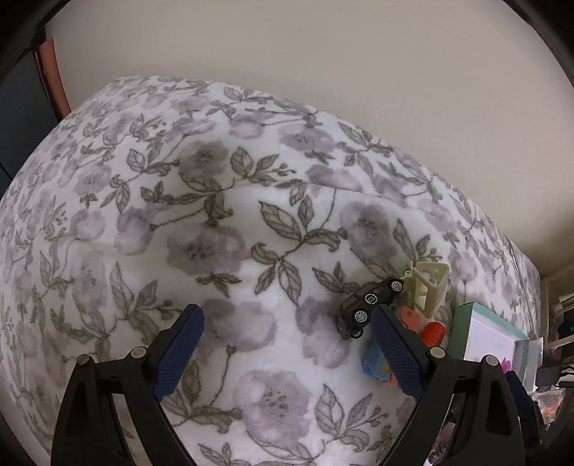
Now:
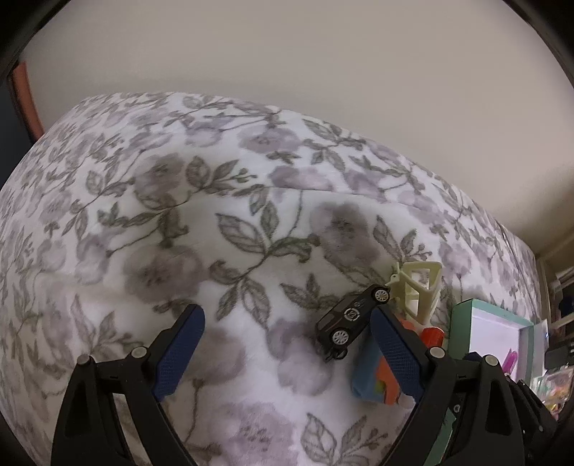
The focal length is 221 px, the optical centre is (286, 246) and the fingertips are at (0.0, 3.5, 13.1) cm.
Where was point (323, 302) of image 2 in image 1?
[346, 288]
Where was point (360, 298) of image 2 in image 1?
[379, 286]
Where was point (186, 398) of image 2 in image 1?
[218, 363]
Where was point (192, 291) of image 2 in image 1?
[234, 267]
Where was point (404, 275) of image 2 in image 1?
[416, 271]
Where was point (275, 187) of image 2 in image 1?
[312, 184]
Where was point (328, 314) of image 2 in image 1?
[351, 297]
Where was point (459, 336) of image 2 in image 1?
[459, 336]
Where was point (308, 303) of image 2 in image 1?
[334, 287]
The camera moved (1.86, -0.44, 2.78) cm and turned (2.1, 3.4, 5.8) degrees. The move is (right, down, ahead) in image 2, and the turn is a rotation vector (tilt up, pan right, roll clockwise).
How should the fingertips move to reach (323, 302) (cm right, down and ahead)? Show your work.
In image 1: (346, 288)
Lens distortion: too large to triangulate
Depth ≈ 17.1 cm
Right of the camera ≈ 3.0 cm
Down from the camera ≈ 4.5 cm
Offset = (right, down, depth) − fingertips = (3.0, 4.5, 17.1) − (0.0, 3.5, 13.1) = (3.0, 1.0, 4.0) cm
Between the fingers? no
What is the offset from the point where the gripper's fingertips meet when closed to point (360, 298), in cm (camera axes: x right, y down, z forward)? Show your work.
In image 1: (379, 286)
Lens distortion: small
Without the rotation = (379, 286) rotated by (-2.1, -3.4, -5.8) degrees = (368, 285)
Shift in y = 285 − 298 = -13 px
Pixels from centre = 285 − 246 = 39 px
Depth = (focal length × move down − pixels from centre × move ahead) / shift = (221 × (-0.44) − 39 × 2.78) / (-13) = (-97.24 − 108.42) / (-13) = -205.66 / (-13) = 15.8 cm
Right of the camera ≈ 5.7 cm
Down from the camera ≈ 3.9 cm
Offset = (right, down, depth) − fingertips = (5.7, 3.9, 15.8) − (0.0, 3.5, 13.1) = (5.7, 0.4, 2.7) cm
Between the fingers? no
